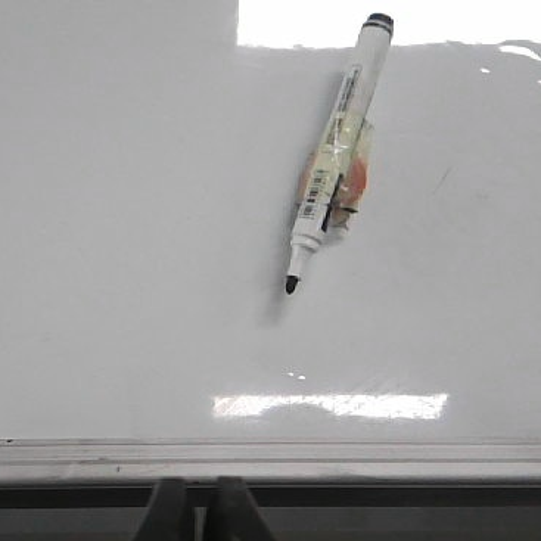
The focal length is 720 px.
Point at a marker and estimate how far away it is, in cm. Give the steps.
Position in the image: (335, 176)
Edge pixels: (290, 292), (391, 37)
Apparent size = √((391 - 290)² + (292 - 37)²) = 274 px
Real size ≈ 12.9 cm
Distance from the camera = focal length · real size / apparent size = 720 · 12.9 / 274 = 33.9 cm
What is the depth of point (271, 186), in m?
0.346
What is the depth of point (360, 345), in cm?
33.6
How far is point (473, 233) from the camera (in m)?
0.349
